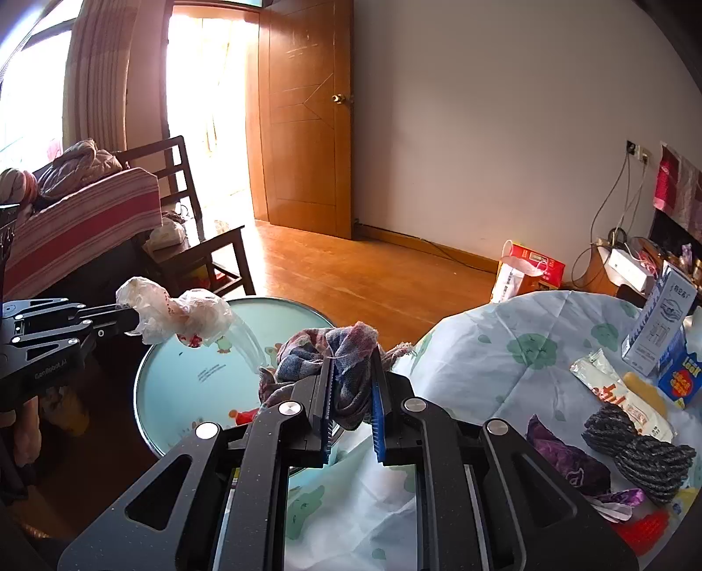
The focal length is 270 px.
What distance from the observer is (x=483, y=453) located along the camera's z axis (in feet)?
0.19

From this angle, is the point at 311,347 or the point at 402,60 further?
the point at 402,60

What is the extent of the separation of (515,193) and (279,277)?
4.708 feet

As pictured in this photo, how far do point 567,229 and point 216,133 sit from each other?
3690 millimetres

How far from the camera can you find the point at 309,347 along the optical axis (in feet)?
0.35

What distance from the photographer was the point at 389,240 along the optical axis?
5.987 feet

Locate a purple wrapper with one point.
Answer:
[566, 457]

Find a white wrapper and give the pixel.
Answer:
[614, 391]

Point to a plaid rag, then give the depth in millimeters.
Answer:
[333,351], 102 millimeters

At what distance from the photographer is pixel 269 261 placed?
167.2cm

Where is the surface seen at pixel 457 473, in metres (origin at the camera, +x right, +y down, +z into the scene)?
(0.026, 0.043, 0.048)

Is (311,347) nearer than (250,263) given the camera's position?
Yes

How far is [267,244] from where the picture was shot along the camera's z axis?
1.88 m

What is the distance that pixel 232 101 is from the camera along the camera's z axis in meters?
2.42

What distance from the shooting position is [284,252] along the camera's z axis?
1755 millimetres

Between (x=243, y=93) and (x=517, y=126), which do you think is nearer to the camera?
(x=517, y=126)

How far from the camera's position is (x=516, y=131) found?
1064 millimetres

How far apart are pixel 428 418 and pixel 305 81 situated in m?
1.94

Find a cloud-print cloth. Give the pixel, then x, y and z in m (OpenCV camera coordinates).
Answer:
(504, 347), at (0.148, 0.055, 0.219)

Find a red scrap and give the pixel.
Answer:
[645, 527]

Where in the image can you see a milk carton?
(662,320)

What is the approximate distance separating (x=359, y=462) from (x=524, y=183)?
1.58m

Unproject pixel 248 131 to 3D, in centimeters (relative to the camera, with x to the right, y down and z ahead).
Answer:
(-80.3, -127.1, 182.4)
